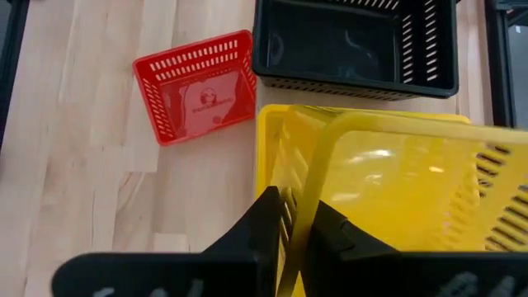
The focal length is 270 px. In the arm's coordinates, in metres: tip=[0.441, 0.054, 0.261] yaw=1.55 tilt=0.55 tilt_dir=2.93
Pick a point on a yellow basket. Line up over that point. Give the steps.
Yellow basket: at (421, 174)
Where the gripper would land: (287, 196)
Gap right in the image ≈ 0.088 m
Gap up in the image ≈ 0.013 m
Image right, in the arm's axes = (cos(yaw), sin(yaw)) = (cos(1.55), sin(1.55)) = (0.021, 1.000)
Image up, in the arm's axes = (-sin(yaw), cos(yaw)) = (-1.000, 0.021)
Move = gap right × image right + gap up × image up = 0.088 × (0.021, 1.000) + 0.013 × (-1.000, 0.021) = (-0.011, 0.088) m
New position = tip + move = (0.441, 0.054) + (-0.011, 0.088) = (0.430, 0.142) m
Length of the move = √((-0.011)² + 0.088²) = 0.089 m
Lined up already (within 0.02 m)? 0.089 ≥ 0.02, so no
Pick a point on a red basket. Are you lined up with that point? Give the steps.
Red basket: at (196, 82)
Where the gripper would land: (287, 196)
Gap right in the image ≈ -0.074 m
Gap up in the image ≈ 0.165 m
Image right, in the arm's axes = (cos(yaw), sin(yaw)) = (cos(1.55), sin(1.55)) = (0.021, 1.000)
Image up, in the arm's axes = (-sin(yaw), cos(yaw)) = (-1.000, 0.021)
Move = gap right × image right + gap up × image up = -0.074 × (0.021, 1.000) + 0.165 × (-1.000, 0.021) = (-0.167, -0.071) m
New position = tip + move = (0.441, 0.054) + (-0.167, -0.071) = (0.274, -0.017) m
Length of the move = √((-0.167)² + (-0.071)²) = 0.181 m
Lined up (within 0.02 m)? 0.181 ≥ 0.02, so no
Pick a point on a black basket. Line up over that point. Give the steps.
Black basket: at (367, 49)
Where the gripper would land: (287, 196)
Gap right in the image ≈ 0.103 m
Gap up in the image ≈ 0.139 m
Image right, in the arm's axes = (cos(yaw), sin(yaw)) = (cos(1.55), sin(1.55)) = (0.021, 1.000)
Image up, in the arm's axes = (-sin(yaw), cos(yaw)) = (-1.000, 0.021)
Move = gap right × image right + gap up × image up = 0.103 × (0.021, 1.000) + 0.139 × (-1.000, 0.021) = (-0.137, 0.106) m
New position = tip + move = (0.441, 0.054) + (-0.137, 0.106) = (0.304, 0.160) m
Length of the move = √((-0.137)² + 0.106²) = 0.173 m
Lined up already (within 0.02 m)? 0.173 ≥ 0.02, so no
